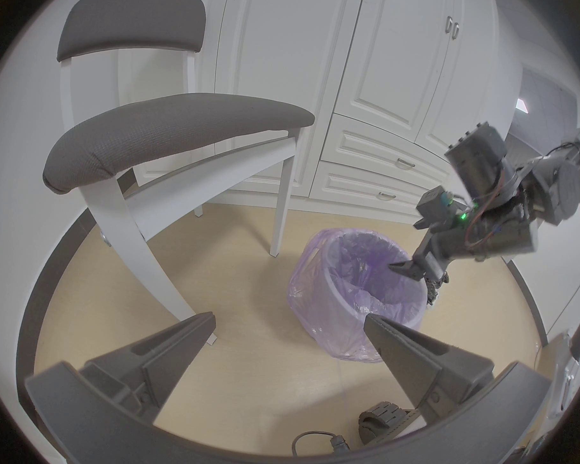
### How far off is point (225, 289) from point (207, 229) (inches)? No need to be exact.
I'd say 11 inches.

### How far off is point (279, 366) from point (411, 157) (inches)? No need to be exact.
I'd say 36 inches.

### How far off is point (237, 307) from point (294, 382) (inches)? No need to be exact.
I'd say 9 inches.

